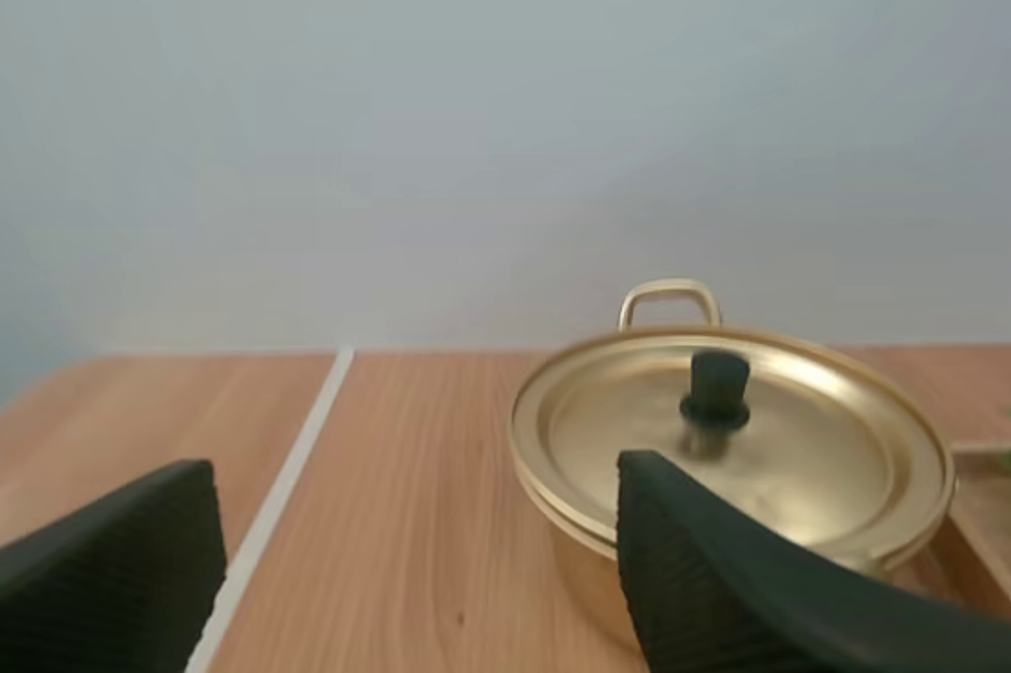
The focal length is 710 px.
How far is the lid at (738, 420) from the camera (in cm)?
28.3
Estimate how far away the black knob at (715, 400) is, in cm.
27.9
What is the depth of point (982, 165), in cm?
42.7
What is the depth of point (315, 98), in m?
0.434
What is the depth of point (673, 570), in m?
0.091
